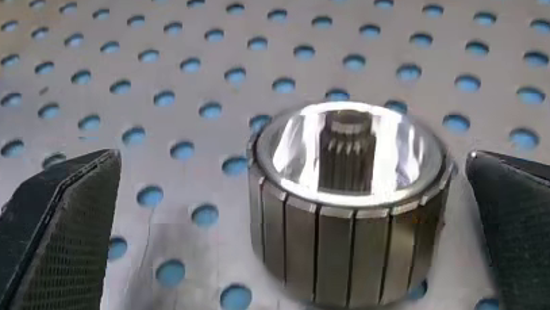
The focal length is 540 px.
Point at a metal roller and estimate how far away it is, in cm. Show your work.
Location: (350, 203)
Opposite edges: (250, 205), (445, 205)
Span in the image = 445 - 250 = 195 px
Real span ~ 3.3 cm
Distance from the camera = focal length * real span / span in the image = 540 * 3.3 / 195 = 9.1 cm
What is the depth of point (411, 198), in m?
0.085
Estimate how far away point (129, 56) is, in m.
0.161
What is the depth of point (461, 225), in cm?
10.6
